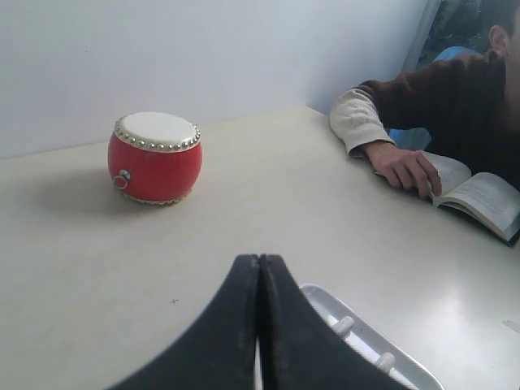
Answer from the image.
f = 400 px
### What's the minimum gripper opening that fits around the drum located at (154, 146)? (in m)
0.130 m wide.

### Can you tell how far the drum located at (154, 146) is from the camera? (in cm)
Around 53.2 cm.

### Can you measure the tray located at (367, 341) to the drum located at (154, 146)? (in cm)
They're about 35.3 cm apart.

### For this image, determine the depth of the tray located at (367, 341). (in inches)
About 17.7 in.

